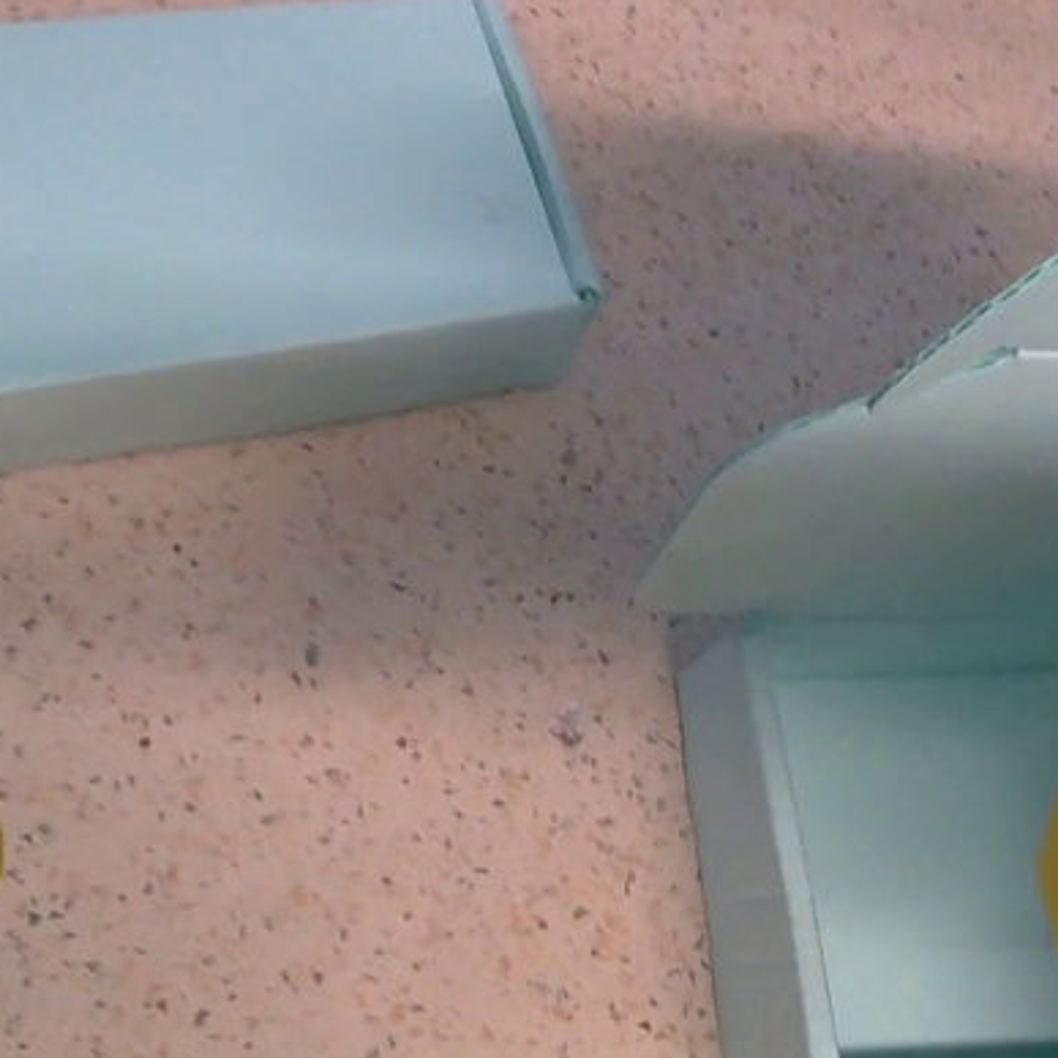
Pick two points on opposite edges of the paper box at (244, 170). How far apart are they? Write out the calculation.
Real span ~ 10.9 cm
Edges: (231, 13), (267, 431)
Span in the image = sqrt((267 - 231)**2 + (431 - 13)**2) = 420 px
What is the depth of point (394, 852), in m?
0.236
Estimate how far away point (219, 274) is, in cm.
24.2
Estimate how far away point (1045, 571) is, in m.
0.221
